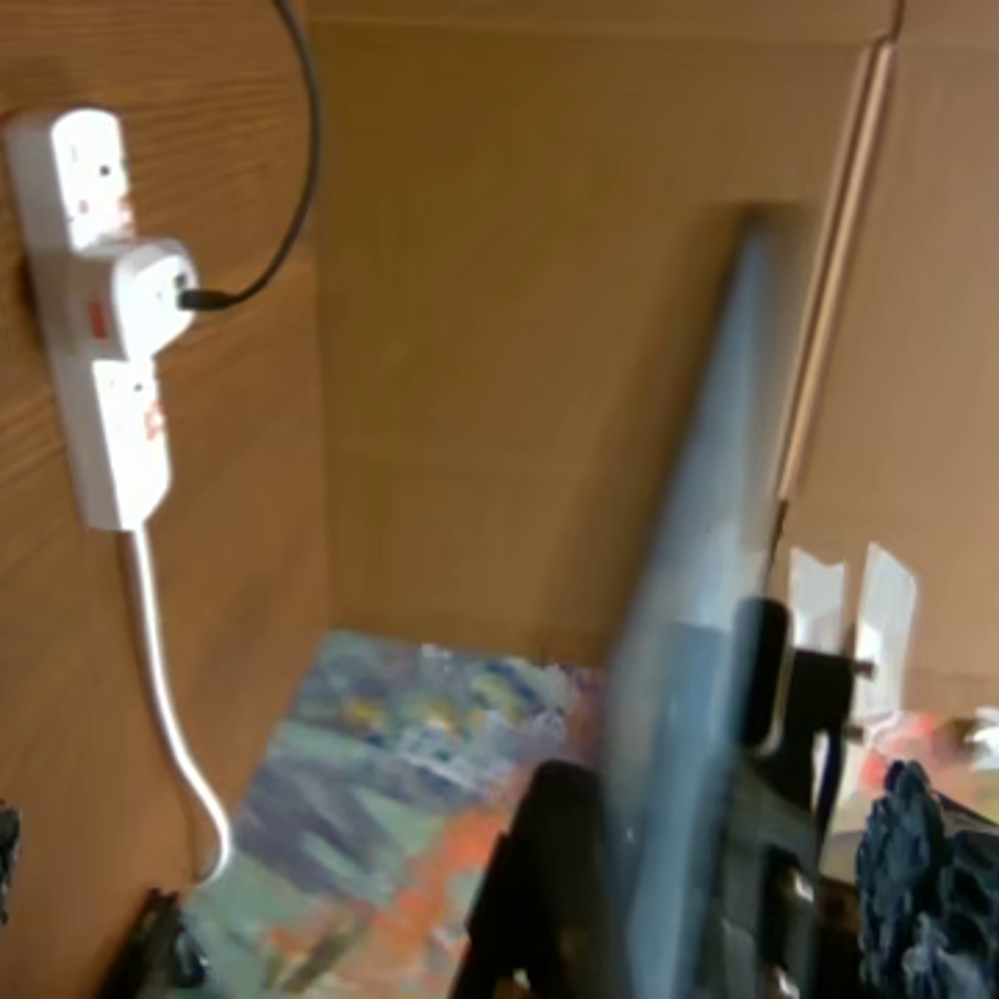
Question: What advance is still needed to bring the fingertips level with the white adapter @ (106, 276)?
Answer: 323mm

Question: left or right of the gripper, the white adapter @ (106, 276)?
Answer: left

